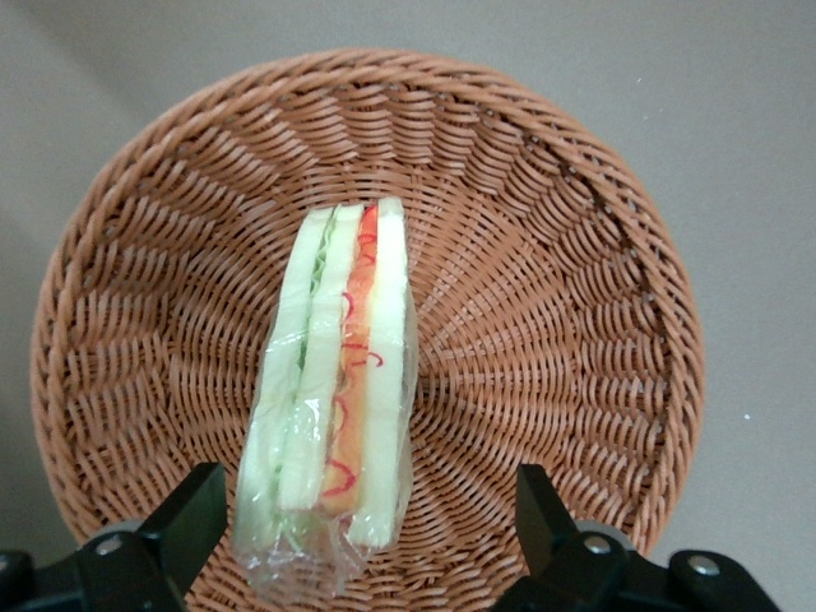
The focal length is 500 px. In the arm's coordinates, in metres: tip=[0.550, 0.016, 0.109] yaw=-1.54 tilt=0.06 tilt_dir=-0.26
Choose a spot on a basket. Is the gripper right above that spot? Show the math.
Basket: at (562, 347)
Going straight down, the gripper lands at: (374, 470)
Offset right in the image ≈ 0.093 m
Offset up in the image ≈ 0.023 m
Image right, in the arm's axes = (cos(yaw), sin(yaw)) = (cos(-1.54), sin(-1.54)) = (0.031, -1.000)
Image up, in the arm's axes = (-sin(yaw), cos(yaw)) = (1.000, 0.031)
Move = offset right × image right + offset up × image up = 0.093 × (0.031, -1.000) + 0.023 × (1.000, 0.031) = (0.026, -0.092) m
Target = tip + move = (0.550, 0.016) + (0.026, -0.092) = (0.576, -0.076) m
Length of the move = √(0.026² + (-0.092)²) = 0.096 m
Lined up (within 0.02 m)? 0.096 ≥ 0.02, so no
